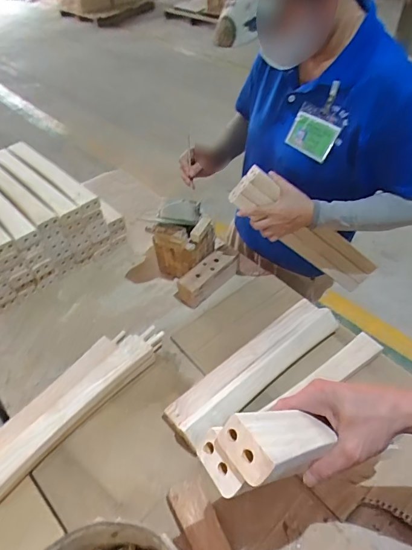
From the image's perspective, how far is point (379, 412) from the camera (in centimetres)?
37.8

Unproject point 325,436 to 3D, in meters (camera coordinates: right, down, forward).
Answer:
(0.115, 0.154, 0.375)

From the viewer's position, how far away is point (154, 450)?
0.662 meters

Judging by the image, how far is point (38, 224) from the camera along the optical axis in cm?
79.7

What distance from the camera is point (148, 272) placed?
0.926 m

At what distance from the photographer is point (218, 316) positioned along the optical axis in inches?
32.27

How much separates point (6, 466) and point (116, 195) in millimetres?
713

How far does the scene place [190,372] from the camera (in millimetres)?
744

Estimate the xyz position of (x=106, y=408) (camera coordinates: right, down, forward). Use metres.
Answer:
(-0.177, 0.236, 0.696)

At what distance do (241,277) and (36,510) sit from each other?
56.7cm

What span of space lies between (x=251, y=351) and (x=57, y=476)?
1.263 feet

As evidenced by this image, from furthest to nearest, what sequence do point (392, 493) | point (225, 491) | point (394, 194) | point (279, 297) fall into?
point (279, 297) > point (394, 194) > point (392, 493) > point (225, 491)

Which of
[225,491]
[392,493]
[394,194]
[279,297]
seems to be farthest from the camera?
[279,297]

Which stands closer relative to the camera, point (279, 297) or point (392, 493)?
point (392, 493)

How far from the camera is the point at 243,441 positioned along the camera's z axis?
0.304 m

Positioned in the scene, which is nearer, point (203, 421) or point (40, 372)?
point (203, 421)

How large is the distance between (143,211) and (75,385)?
56.2 cm

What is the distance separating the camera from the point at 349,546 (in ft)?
1.796

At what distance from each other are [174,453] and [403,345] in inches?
50.33

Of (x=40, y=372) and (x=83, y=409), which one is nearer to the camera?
(x=83, y=409)

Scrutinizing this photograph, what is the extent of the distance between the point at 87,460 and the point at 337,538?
0.396m

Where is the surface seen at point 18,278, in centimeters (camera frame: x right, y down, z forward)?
(-39.3, 0.8, 82.1)

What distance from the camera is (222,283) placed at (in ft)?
2.825
